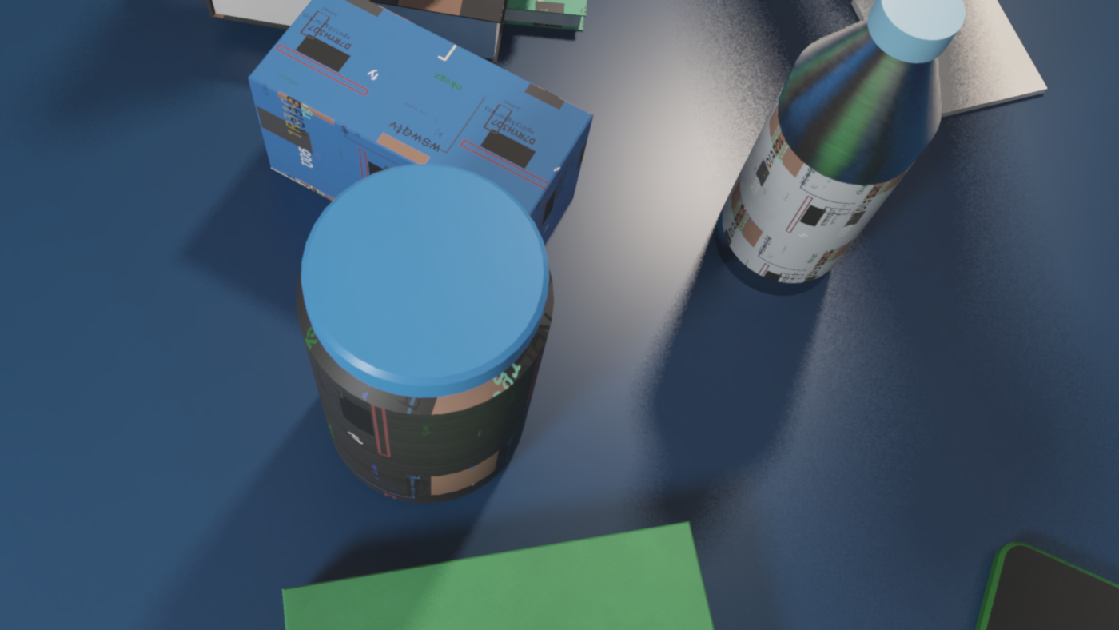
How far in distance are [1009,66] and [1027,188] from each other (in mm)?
74

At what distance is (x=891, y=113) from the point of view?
1.321 ft

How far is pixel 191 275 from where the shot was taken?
0.500 m

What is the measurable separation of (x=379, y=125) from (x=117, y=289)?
0.146m

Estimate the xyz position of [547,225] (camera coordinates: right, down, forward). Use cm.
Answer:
(-0.5, -4.1, 50.4)

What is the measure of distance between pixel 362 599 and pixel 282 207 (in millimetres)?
195

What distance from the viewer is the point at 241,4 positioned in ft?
1.749

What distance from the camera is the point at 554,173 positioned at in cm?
45.5

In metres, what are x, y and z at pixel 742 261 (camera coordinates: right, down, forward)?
(0.087, -0.025, 0.516)

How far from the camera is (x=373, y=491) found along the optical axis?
47.0cm

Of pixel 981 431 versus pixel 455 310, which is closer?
pixel 455 310

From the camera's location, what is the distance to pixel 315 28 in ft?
1.545

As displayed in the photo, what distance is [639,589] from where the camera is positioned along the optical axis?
1.432 ft

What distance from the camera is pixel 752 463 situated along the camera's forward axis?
1.620 ft

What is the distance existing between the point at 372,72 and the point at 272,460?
17.1 cm

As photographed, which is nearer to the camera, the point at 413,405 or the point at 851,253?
the point at 413,405
